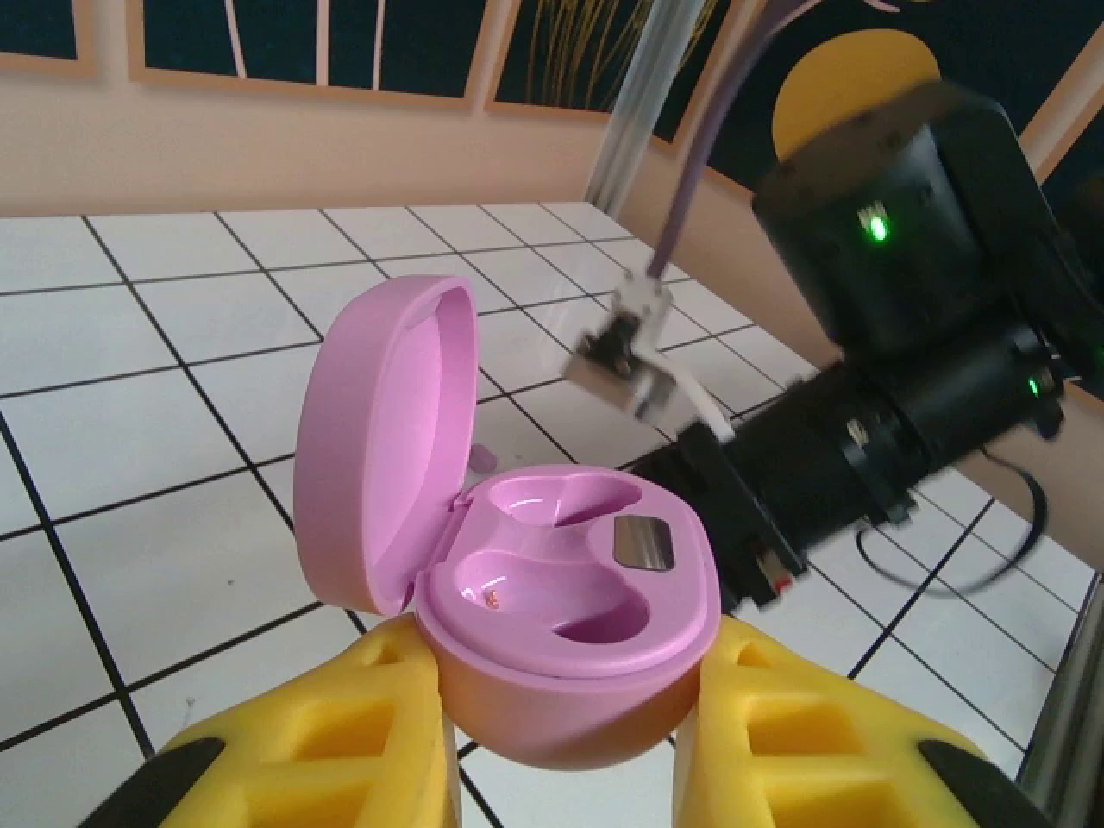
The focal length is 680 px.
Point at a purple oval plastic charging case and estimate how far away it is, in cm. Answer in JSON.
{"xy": [561, 582], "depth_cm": 9.0}
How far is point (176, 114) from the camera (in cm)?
53.6
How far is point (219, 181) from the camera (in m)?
0.59
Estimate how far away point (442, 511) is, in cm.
11.3
